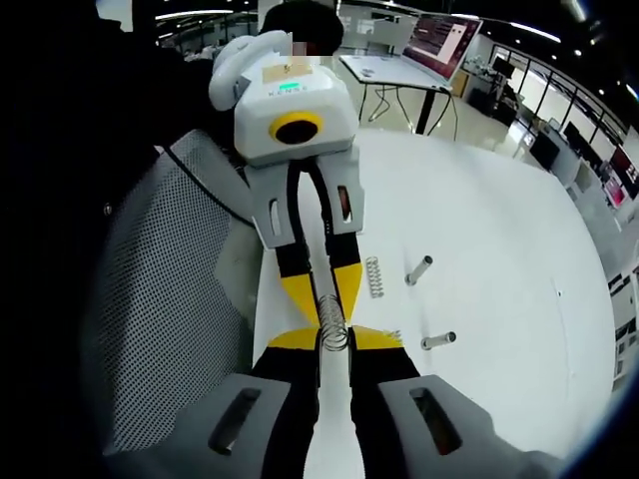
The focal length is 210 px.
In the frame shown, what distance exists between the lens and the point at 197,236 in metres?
0.20

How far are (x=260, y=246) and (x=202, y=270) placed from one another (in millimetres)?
116

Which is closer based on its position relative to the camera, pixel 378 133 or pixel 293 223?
pixel 293 223

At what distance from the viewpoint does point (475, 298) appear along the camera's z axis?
24.5 centimetres

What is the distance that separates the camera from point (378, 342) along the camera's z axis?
0.09m

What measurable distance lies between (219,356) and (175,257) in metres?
0.12

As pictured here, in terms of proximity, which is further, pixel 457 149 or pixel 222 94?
pixel 457 149

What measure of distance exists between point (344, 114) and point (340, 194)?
0.06 meters

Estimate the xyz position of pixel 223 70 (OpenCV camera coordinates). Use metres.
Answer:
(-0.056, -0.089, 0.076)

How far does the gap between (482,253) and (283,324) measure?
1.087 ft

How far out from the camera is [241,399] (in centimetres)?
4.8

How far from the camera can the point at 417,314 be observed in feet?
0.78

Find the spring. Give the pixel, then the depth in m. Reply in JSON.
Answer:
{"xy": [330, 320], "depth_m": 0.133}

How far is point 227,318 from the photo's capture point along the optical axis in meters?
0.22

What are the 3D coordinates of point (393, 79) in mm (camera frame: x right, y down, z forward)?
(160, -379, 387)

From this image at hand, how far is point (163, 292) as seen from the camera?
149 mm

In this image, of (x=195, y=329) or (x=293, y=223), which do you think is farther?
(x=195, y=329)

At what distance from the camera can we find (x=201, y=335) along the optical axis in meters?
0.18
